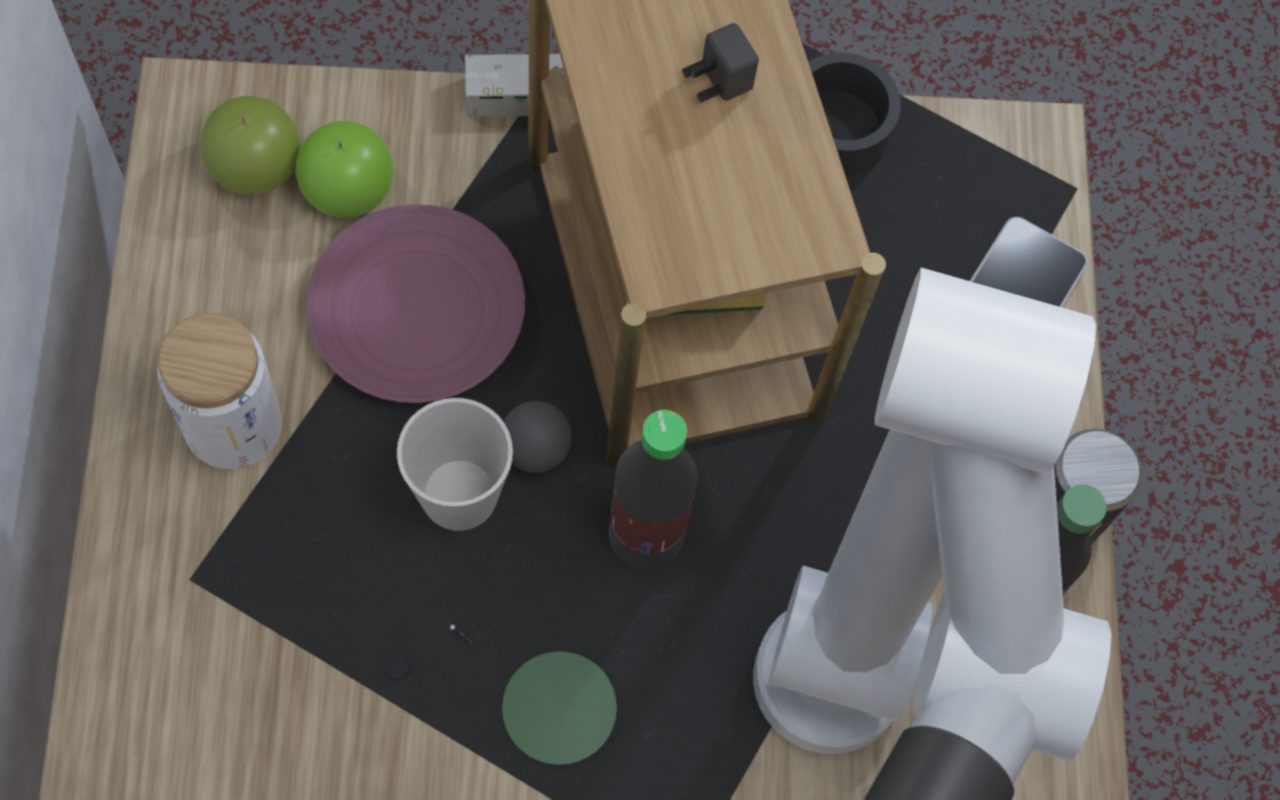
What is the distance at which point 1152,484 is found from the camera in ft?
7.682

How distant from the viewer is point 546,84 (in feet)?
5.020

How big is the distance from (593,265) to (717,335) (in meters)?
0.108

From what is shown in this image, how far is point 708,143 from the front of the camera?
136.3 centimetres

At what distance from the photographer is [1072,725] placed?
45.44 inches

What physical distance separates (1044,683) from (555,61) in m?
0.756

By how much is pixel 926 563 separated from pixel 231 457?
592mm

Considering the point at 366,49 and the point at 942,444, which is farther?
the point at 366,49

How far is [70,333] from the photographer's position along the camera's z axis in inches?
68.61

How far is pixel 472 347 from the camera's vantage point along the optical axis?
5.243ft

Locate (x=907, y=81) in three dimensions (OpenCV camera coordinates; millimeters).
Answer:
(347, -413, 2530)

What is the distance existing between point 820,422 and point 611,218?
339mm

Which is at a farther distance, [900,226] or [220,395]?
[900,226]

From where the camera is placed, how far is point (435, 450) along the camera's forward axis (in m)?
1.536

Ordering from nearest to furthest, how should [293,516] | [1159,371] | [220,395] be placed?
[220,395] < [293,516] < [1159,371]

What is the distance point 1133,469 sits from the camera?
1465 mm

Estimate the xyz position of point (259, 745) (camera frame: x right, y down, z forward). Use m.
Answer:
(-0.288, 0.261, 1.477)

